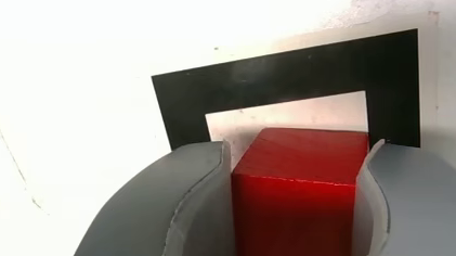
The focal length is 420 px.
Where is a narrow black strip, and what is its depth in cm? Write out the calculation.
Pixel: (378, 65)
Edge pixels: (156, 93), (418, 87)
Apparent size = sqrt((418 - 156)^2 + (93 - 87)^2) = 262 px
True size ≈ 9.8 cm
Depth = focal length * true size / apparent size = 420 * 9.8 / 262 = 15.7 cm
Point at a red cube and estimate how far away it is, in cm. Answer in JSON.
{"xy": [294, 178], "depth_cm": 12.1}
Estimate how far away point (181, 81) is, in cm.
16.5
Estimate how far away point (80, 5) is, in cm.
15.9
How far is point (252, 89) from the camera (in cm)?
16.1
